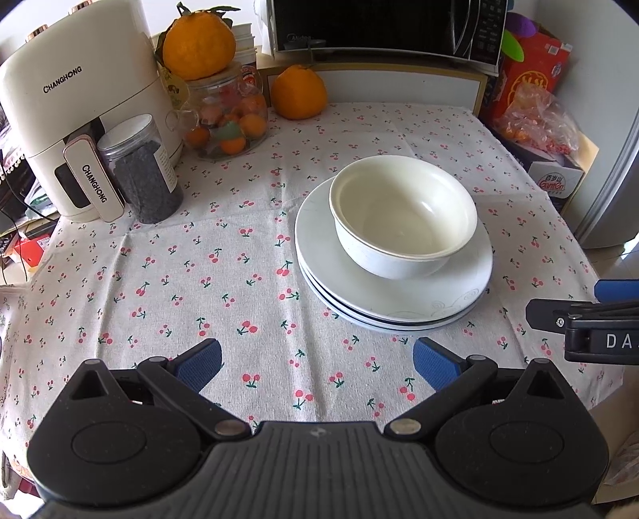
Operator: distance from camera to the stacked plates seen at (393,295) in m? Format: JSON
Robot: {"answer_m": 0.217}
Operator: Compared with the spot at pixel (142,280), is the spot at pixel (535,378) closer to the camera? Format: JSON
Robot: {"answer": true}
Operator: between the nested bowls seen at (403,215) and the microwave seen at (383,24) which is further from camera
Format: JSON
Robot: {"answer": "microwave"}
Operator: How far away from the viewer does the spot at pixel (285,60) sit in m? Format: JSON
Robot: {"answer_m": 0.478}
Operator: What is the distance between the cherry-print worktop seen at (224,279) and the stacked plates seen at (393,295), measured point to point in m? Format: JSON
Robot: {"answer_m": 0.156}
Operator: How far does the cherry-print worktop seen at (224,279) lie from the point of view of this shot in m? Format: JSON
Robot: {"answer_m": 0.271}
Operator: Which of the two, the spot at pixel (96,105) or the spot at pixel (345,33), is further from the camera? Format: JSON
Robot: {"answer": "spot at pixel (345,33)"}
